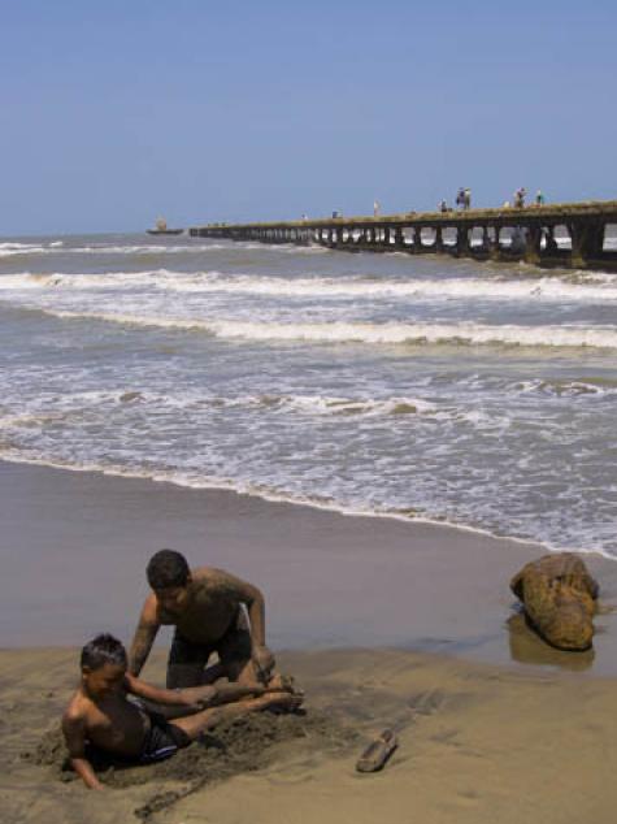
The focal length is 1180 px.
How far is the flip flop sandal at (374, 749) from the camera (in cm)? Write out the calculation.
Edge pixels: (393, 731), (361, 774)
True size ≈ 18.5 cm
Size in pixels = √((393 - 361)² + (774 - 731)²) = 54 px
Depth = focal length × true size / size in pixels = 1180 × 18.5 / 54 = 404.3 cm
